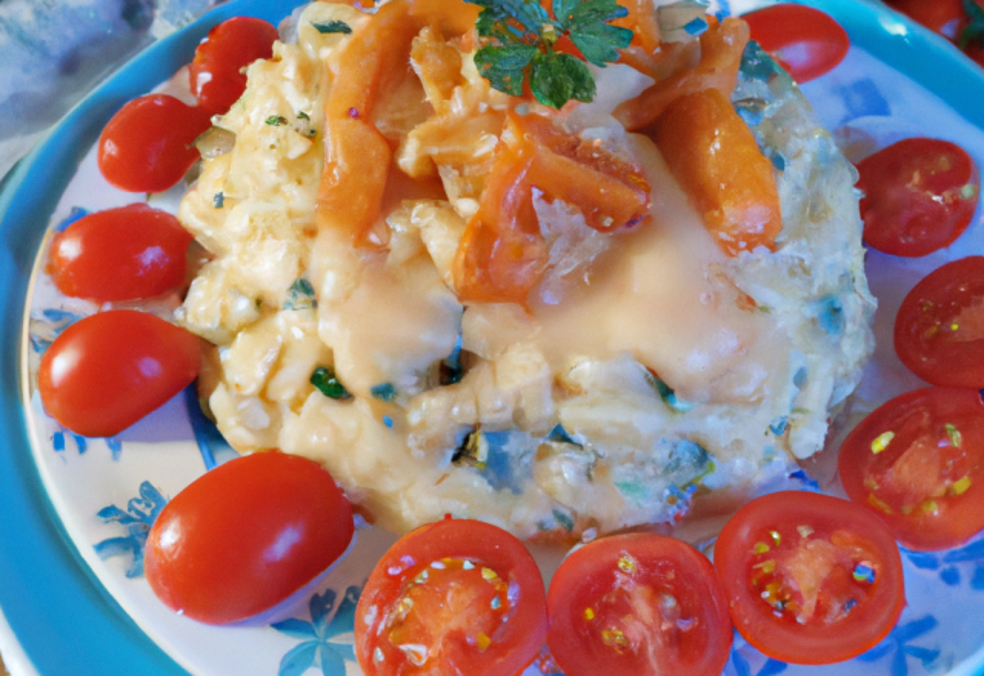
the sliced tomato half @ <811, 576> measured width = 2.9 centimeters.
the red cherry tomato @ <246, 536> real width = 2.2 centimeters.
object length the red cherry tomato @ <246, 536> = 3.2 centimeters.
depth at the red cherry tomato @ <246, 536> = 14.1 centimeters.
